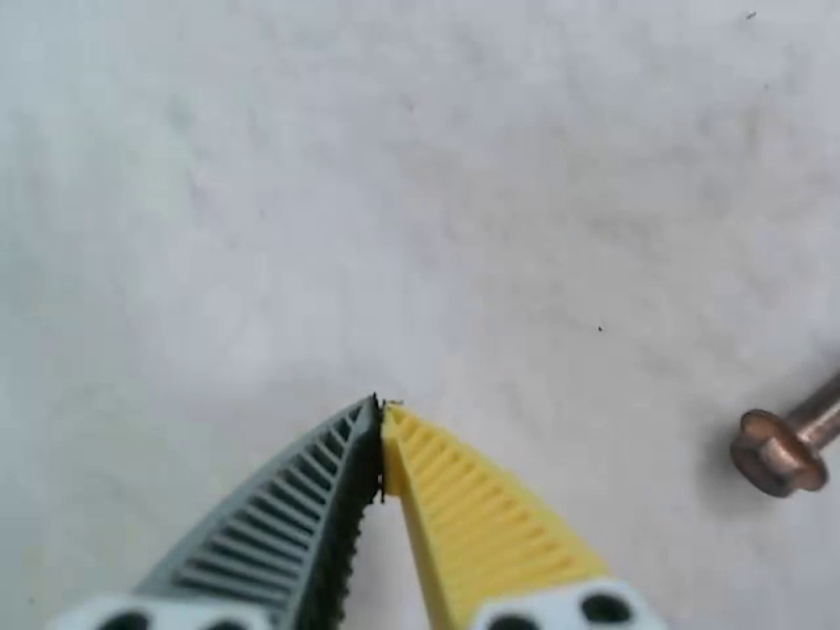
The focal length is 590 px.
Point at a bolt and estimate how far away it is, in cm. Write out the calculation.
Location: (786, 449)
Endpoints: (785, 415), (818, 489)
Apparent span = sqrt((818 - 785)**2 + (489 - 415)**2) = 81 px
Actual span ~ 1.7 cm
Depth = focal length * actual span / apparent span = 590 * 1.7 / 81 = 12.4 cm
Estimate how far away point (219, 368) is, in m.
0.152
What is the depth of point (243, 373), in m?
0.152
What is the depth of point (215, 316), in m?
0.155
